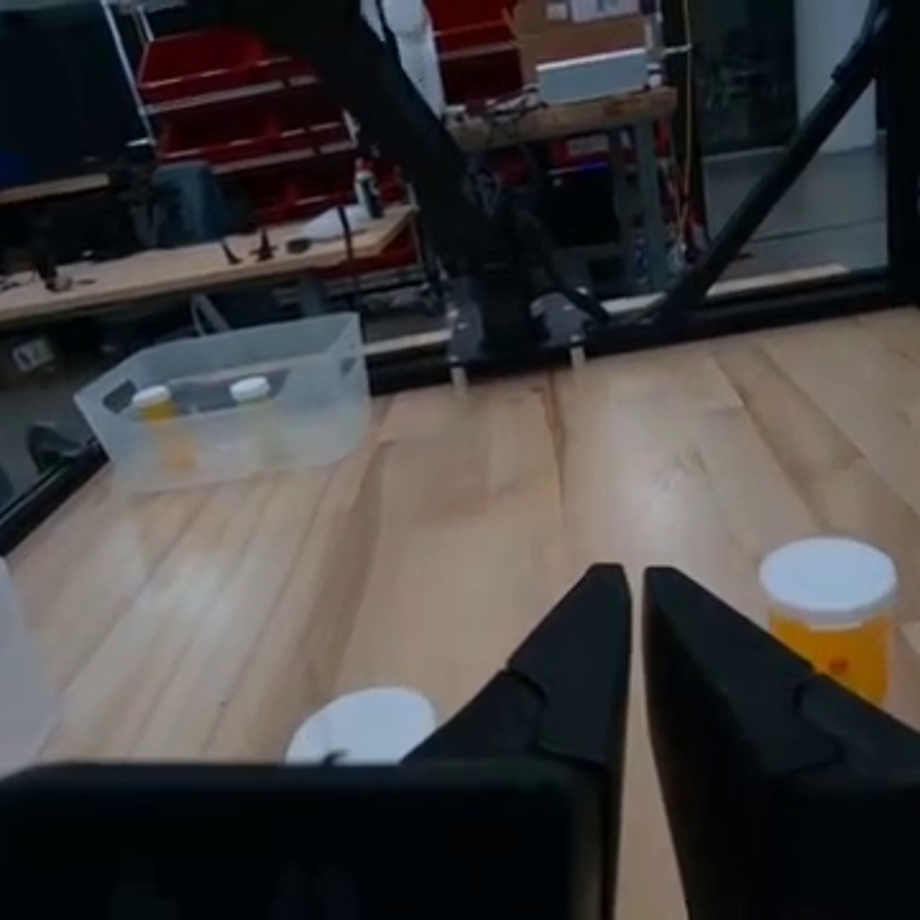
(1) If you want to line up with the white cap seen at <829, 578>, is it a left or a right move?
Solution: Right for the white cap seen at <829, 578>.
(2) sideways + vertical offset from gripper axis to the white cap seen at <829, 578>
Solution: It's 0.078 m to the right and 0.078 m down in the gripper's frame.
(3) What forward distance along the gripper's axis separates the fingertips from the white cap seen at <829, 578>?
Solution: I'd say 0.159 m.
